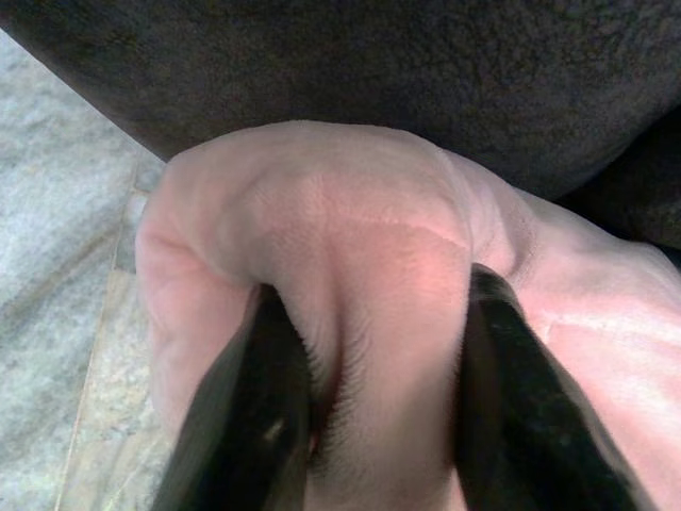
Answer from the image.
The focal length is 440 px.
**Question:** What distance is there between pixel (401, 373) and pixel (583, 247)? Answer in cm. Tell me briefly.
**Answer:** My estimate is 9.3 cm.

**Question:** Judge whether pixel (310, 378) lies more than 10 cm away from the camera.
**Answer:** No.

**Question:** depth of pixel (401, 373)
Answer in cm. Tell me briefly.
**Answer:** The depth is 6.3 cm.

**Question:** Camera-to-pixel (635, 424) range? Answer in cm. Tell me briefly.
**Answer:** Roughly 9.9 cm from the viewpoint.

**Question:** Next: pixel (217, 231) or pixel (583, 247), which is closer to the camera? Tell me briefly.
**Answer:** It looks like pixel (217, 231) is nearer.

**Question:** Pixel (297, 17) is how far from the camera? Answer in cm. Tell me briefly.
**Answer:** Maybe 9.2 cm.

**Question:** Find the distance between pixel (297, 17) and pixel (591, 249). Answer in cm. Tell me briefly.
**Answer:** Around 10.4 cm, point to point.

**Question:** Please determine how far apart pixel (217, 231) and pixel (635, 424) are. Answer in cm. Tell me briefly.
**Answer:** Around 10.3 cm.

